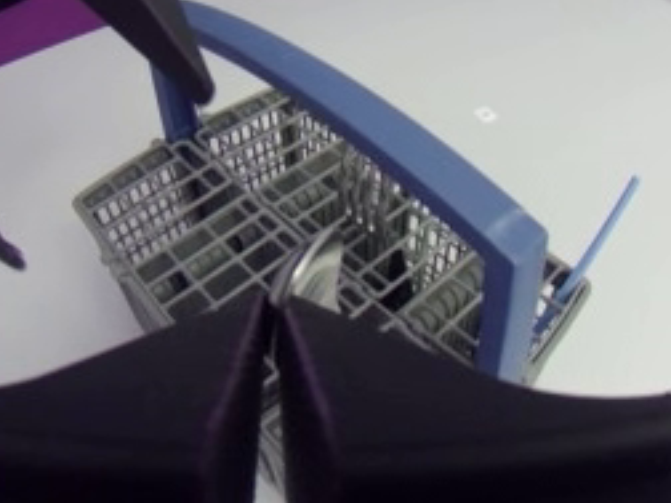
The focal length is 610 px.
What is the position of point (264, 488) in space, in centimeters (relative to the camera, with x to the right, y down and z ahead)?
(-3.6, 13.4, 31.9)

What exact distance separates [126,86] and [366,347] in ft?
1.845

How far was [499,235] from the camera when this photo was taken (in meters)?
0.156

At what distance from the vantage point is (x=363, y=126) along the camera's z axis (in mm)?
176

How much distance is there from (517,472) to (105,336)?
0.384 meters

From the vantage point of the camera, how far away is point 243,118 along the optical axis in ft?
1.116

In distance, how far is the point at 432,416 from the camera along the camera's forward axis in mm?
53

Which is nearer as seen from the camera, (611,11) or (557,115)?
(557,115)

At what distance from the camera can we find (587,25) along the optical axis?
60.7cm

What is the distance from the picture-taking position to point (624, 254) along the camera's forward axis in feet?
1.339

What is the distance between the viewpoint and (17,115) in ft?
1.798

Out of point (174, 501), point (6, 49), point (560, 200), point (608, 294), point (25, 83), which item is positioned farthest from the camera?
point (6, 49)

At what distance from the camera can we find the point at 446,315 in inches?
9.90

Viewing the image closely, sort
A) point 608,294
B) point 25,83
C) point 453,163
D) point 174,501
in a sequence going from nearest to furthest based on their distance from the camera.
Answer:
point 174,501 < point 453,163 < point 608,294 < point 25,83

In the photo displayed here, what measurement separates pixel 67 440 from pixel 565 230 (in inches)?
17.03

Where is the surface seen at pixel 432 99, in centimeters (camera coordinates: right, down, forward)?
(8.9, -13.5, 53.2)

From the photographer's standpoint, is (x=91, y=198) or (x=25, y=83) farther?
(x=25, y=83)

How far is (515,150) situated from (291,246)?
0.918ft

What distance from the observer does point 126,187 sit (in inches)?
12.22

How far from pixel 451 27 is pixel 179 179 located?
410mm

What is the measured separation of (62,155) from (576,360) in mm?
451

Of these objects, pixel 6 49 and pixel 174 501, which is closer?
pixel 174 501

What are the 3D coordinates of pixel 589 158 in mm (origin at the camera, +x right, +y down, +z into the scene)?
(214, -71, 472)
